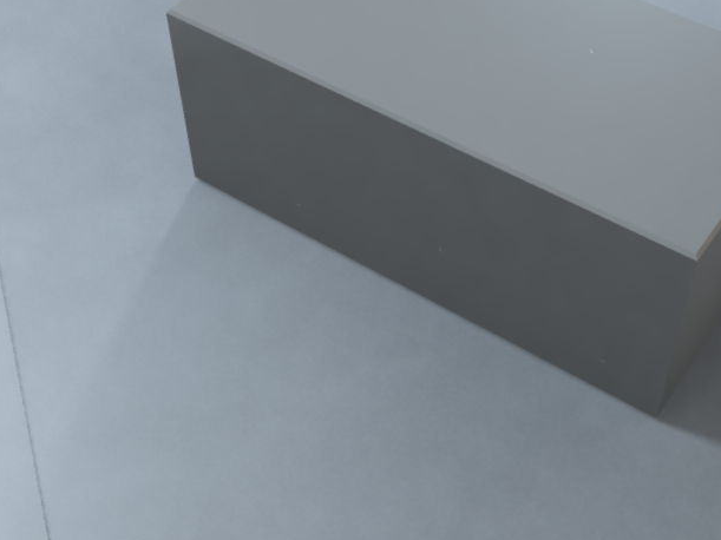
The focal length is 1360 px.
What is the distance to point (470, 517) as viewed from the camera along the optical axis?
277mm

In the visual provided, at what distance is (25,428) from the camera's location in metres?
0.293

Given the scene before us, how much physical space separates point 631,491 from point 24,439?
0.421ft

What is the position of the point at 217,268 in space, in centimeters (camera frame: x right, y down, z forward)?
(-3.4, 0.0, 32.0)

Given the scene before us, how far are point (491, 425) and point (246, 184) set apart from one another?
84mm

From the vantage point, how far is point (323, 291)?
0.315 m

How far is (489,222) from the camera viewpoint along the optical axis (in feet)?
0.914

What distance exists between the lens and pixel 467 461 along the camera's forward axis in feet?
0.936

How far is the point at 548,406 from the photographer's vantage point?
11.56 inches

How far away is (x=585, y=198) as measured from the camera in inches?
10.17

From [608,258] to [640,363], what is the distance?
0.094 ft

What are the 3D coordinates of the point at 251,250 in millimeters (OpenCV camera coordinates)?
(-26, -5, 323)

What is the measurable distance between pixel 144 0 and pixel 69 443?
0.145 metres

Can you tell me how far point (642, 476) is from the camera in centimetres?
28.2

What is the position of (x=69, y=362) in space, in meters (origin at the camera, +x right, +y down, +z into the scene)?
(-0.065, 0.021, 0.304)

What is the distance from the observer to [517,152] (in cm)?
26.6
